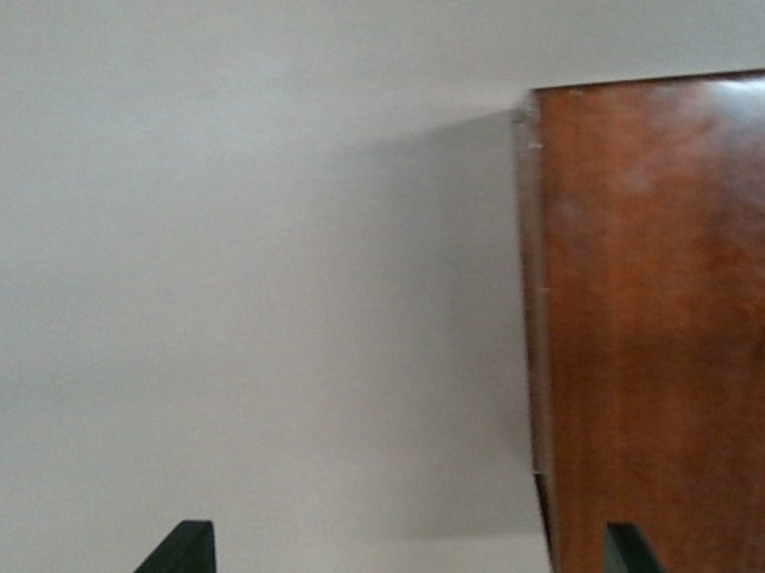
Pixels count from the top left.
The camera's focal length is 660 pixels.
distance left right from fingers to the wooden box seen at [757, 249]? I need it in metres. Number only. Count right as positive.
0.186
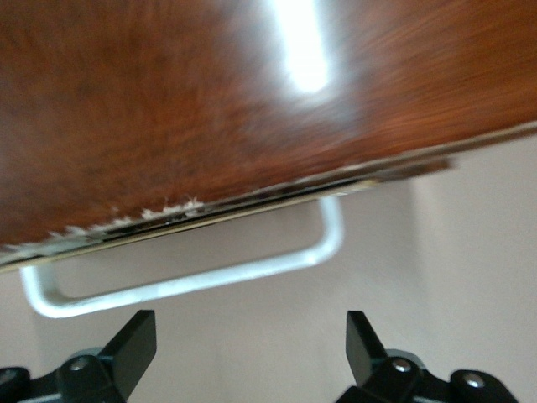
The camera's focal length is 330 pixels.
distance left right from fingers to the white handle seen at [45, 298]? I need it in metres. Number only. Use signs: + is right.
-0.107
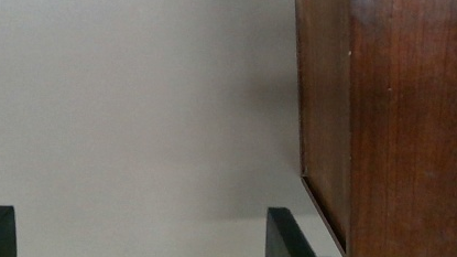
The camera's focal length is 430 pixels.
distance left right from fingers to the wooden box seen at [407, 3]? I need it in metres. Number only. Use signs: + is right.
0.228
